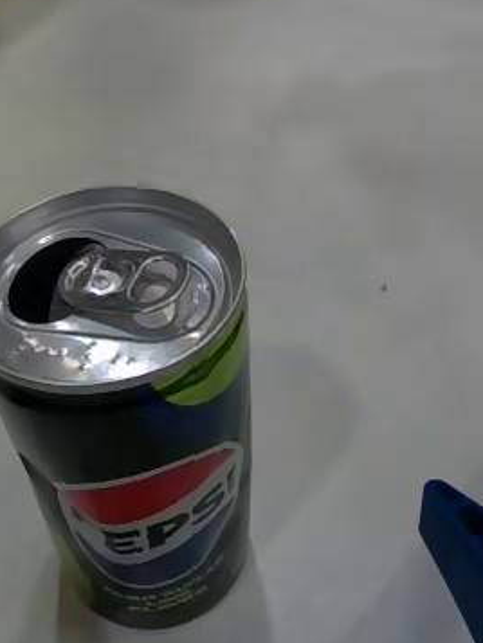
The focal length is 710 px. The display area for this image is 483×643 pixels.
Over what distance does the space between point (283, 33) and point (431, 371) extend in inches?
10.18

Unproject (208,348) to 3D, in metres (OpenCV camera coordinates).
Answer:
(-0.006, 0.004, 0.117)

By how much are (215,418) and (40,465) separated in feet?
0.11

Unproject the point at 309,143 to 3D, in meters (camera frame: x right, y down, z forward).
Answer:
(0.032, -0.085, 0.341)

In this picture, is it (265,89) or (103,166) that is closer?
(103,166)

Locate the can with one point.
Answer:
(116, 404)

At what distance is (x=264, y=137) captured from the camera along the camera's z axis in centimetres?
34.4

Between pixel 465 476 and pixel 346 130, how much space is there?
0.19m

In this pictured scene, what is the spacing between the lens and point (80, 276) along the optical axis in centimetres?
12.6

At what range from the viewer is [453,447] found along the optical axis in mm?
225

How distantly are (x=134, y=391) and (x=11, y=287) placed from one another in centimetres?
3.3

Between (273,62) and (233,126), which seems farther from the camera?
(273,62)

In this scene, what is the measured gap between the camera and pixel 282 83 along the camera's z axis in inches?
14.93

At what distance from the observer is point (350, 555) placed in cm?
20.1

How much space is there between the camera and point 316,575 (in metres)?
0.20

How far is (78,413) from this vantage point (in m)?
0.11

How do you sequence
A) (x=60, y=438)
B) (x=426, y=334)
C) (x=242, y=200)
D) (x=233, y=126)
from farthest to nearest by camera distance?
(x=233, y=126) > (x=242, y=200) > (x=426, y=334) > (x=60, y=438)

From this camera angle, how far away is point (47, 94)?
37.9 cm
